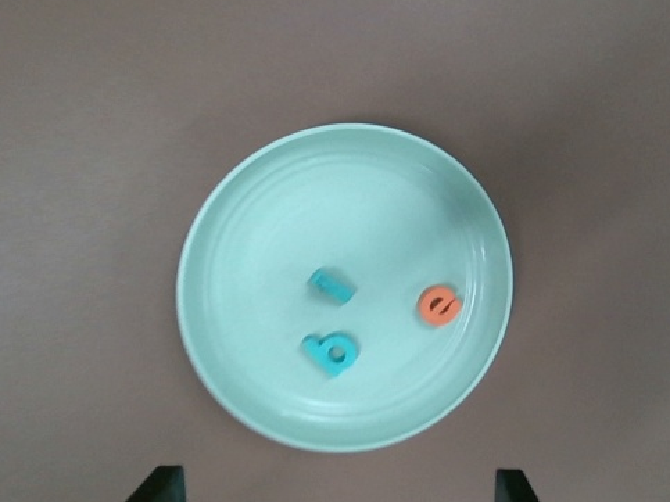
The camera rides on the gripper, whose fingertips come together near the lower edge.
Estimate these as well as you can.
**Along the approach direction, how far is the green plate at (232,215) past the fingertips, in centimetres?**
~15.3 cm

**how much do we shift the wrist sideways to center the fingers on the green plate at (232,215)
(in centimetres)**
7.2 cm to the left

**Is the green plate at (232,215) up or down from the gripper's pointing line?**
up

